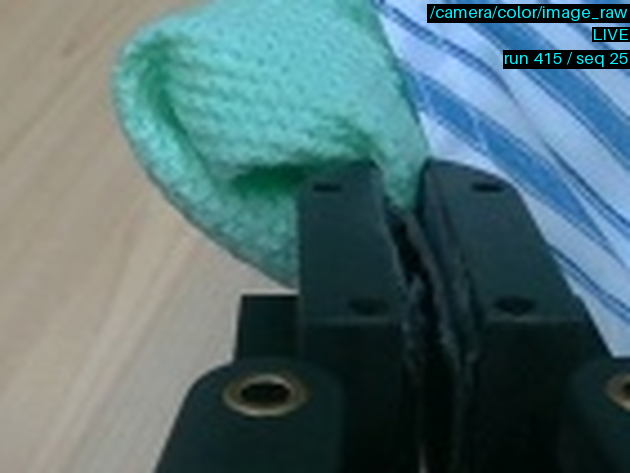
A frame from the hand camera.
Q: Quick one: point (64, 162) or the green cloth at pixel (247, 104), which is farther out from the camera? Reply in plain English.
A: Point (64, 162) is farther.
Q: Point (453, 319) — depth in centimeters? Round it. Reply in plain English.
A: 9 centimetres from the camera.
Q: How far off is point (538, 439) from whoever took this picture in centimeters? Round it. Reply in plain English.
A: Close to 8 centimetres.
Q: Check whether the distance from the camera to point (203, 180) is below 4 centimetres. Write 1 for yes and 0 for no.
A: 0
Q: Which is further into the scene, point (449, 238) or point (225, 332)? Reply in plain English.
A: Point (225, 332), it's more distant.
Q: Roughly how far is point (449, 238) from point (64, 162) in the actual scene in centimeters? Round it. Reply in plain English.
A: About 24 centimetres apart.
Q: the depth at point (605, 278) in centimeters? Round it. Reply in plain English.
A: I'd estimate 11 centimetres.
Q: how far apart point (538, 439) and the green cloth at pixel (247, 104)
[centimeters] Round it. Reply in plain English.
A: Looks like 5 centimetres.
